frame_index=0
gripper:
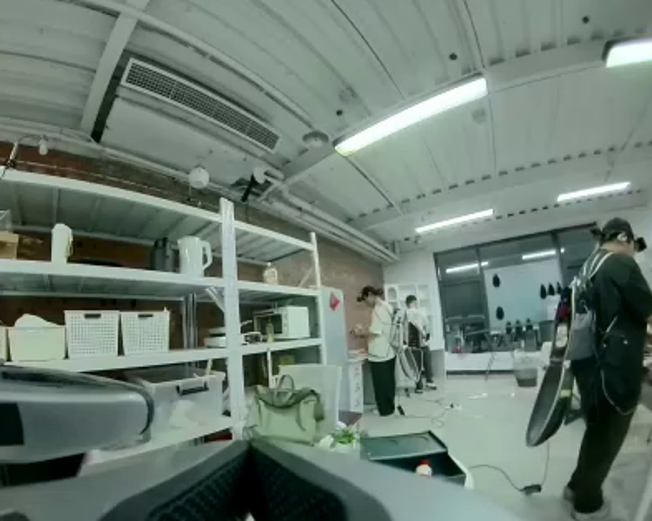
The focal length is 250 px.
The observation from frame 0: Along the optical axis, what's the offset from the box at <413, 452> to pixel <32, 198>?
103mm

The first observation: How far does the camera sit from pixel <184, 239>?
1314mm

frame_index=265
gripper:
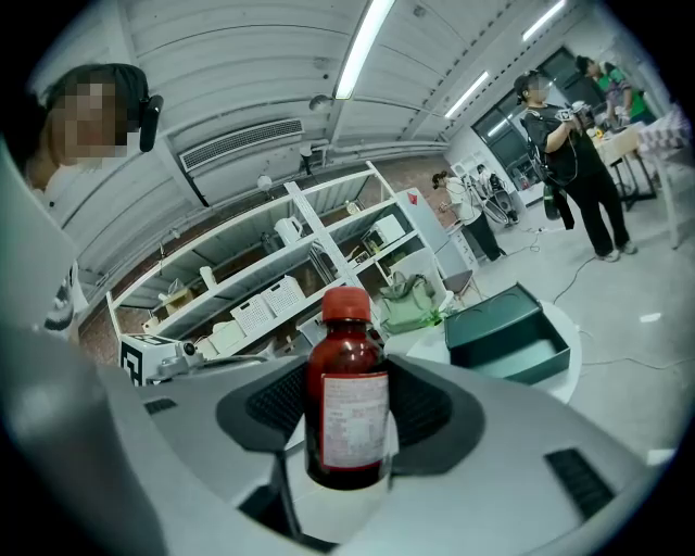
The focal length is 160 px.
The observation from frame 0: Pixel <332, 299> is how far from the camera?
2450mm

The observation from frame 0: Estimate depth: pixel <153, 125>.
1407mm

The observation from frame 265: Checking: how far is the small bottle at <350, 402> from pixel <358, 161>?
2924mm

